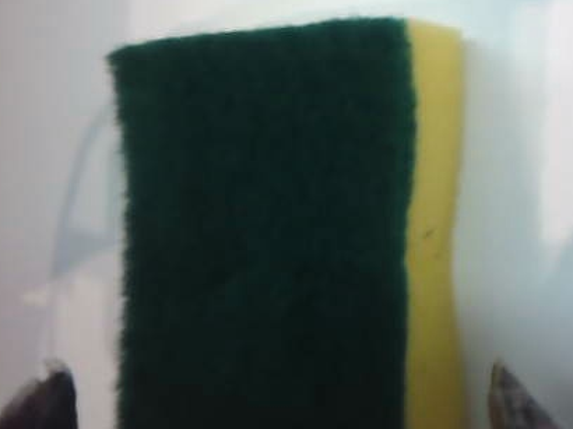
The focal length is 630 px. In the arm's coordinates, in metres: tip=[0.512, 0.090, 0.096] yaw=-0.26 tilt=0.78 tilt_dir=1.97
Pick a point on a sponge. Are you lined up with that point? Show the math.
Sponge: at (266, 241)
Where the gripper would land if it went straight down: (348, 341)
Offset right in the image ~ -0.018 m
Offset up in the image ~ 0.016 m
Image right, in the arm's axes = (cos(yaw), sin(yaw)) = (cos(-0.26), sin(-0.26)) = (0.966, -0.257)
Image up, in the arm's axes = (-sin(yaw), cos(yaw)) = (0.257, 0.966)
Move = offset right * image right + offset up * image up = -0.018 * (0.966, -0.257) + 0.016 * (0.257, 0.966) = (-0.013, 0.020) m
Goal = tip + move = (0.512, 0.090) + (-0.013, 0.020) = (0.499, 0.110) m
Length of the move = sqrt((-0.013)**2 + 0.020**2) = 0.024 m
Lined up (within 0.02 m)? 0.024 >= 0.02, so no
